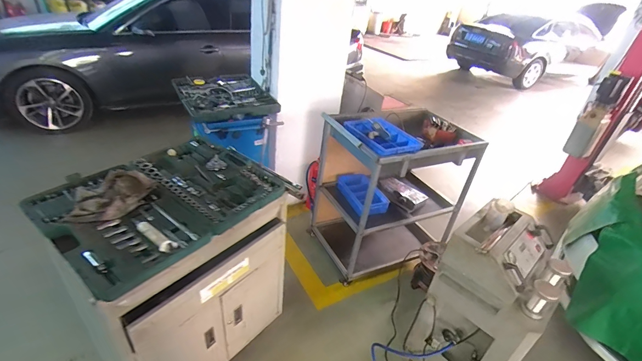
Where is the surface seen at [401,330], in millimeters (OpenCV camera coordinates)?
(480, 886, 1976)

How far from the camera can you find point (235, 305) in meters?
1.404

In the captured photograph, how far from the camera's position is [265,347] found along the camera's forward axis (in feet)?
5.978

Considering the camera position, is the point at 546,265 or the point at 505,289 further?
the point at 546,265

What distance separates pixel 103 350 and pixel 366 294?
148.7 centimetres

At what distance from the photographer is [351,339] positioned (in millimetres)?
1846

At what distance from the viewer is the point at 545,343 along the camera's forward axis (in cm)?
186.6

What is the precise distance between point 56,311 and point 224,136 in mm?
1253

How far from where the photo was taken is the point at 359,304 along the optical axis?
6.888ft

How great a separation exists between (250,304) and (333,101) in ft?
5.702

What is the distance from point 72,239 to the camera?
1041 millimetres

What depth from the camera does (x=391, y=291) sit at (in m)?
2.233

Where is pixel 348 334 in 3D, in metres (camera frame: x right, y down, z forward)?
(0.152, 0.861, 1.864)

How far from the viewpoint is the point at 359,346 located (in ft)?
5.911

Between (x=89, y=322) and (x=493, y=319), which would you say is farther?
(x=89, y=322)

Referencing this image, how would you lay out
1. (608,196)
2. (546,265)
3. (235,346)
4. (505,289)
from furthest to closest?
(608,196) > (235,346) > (546,265) > (505,289)

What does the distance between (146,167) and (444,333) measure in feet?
4.965

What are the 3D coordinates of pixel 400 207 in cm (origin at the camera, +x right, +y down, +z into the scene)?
(54.1, 18.2, 227.6)

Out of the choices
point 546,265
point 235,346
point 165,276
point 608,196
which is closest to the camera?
point 165,276

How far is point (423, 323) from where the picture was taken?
155.8 centimetres

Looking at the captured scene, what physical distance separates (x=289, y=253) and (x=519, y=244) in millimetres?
1388

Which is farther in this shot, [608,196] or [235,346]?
[608,196]

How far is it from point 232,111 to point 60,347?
154.7 centimetres
